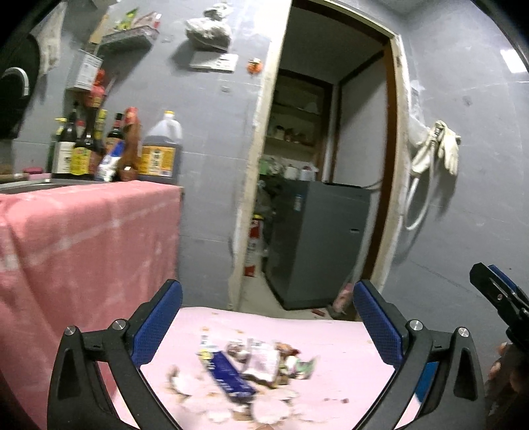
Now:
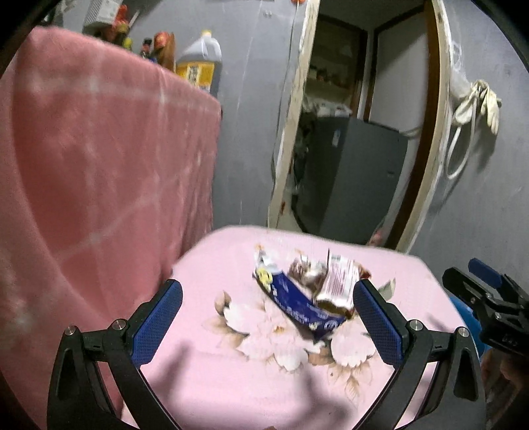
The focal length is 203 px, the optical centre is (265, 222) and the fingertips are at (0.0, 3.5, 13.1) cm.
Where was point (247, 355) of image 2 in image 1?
[188, 409]
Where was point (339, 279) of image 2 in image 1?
[260, 360]
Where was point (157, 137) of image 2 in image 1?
[115, 253]
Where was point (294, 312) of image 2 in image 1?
[224, 382]
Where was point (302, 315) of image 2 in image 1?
[230, 385]
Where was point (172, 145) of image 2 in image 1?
[129, 251]
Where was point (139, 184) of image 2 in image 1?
[106, 290]
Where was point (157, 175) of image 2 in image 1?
[119, 280]
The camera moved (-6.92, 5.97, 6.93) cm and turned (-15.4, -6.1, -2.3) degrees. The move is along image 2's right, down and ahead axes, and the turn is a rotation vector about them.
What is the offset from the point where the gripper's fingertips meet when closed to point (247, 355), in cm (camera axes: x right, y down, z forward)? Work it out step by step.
Same point in image 1: (188, 409)
Lens distortion: too large to triangulate
Depth by eye ≈ 15.3 cm
Right of the camera ≈ -1.7 cm
Down from the camera ≈ 11.8 cm
From the fingertips = (right, down, depth) − fingertips = (-1.7, 11.8, 15.3) − (0.0, 3.5, 13.1) = (-1.7, 8.3, 2.2) cm
Is that point where the fingertips would close? no
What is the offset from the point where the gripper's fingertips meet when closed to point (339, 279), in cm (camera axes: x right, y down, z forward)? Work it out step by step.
Same point in image 1: (260, 360)
Lens distortion: too large to triangulate
Depth by eye ≈ 21.2 cm
Right of the camera ≈ 8.3 cm
Down from the camera ≈ 6.4 cm
From the fingertips = (right, down, depth) − fingertips = (8.3, 6.4, 21.2) − (0.0, 3.5, 13.1) = (8.3, 2.9, 8.1) cm
Is that point where the fingertips would close? no
